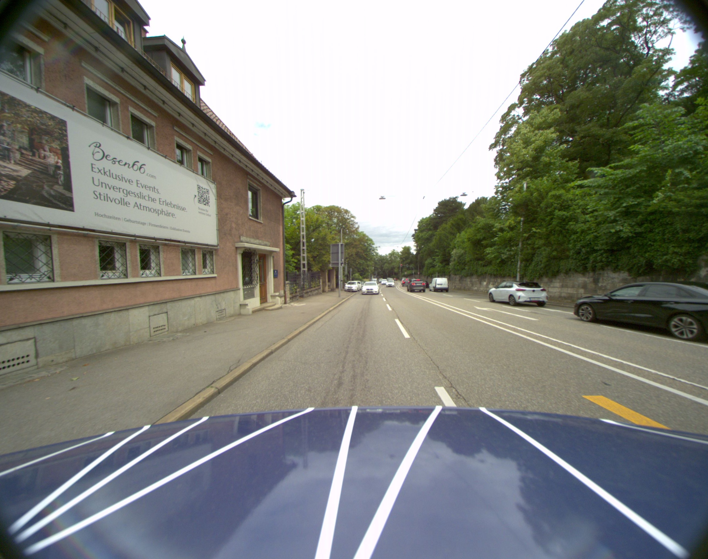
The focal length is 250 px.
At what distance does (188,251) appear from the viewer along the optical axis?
23.7ft

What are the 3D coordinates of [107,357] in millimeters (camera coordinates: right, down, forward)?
(-4932, 1506, 4941)

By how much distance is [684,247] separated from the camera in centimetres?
912

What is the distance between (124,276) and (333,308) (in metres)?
9.40

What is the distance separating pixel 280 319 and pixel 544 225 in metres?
17.8

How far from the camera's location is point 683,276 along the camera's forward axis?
30.9ft

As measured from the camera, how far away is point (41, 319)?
13.2 feet

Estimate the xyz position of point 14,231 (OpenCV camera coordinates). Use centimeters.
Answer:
(-505, -76, 368)

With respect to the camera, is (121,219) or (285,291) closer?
(121,219)

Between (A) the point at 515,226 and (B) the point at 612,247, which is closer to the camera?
(B) the point at 612,247

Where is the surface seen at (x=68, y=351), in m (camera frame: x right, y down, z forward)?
(-4.99, 1.20, 4.32)

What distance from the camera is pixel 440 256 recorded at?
4190cm

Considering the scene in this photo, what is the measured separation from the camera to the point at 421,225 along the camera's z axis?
77.3 m

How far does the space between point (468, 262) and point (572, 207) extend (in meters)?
16.0

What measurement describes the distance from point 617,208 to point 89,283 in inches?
807

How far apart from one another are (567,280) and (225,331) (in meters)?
18.7

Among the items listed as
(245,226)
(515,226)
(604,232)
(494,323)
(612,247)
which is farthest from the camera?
(515,226)

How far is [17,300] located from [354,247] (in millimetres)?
37010

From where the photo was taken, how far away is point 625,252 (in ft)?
37.6

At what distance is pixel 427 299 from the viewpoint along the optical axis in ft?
63.8

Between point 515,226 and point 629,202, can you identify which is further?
point 515,226

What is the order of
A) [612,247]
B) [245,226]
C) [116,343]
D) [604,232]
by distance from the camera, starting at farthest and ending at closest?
[612,247], [604,232], [245,226], [116,343]

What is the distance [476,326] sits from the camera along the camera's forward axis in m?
8.36
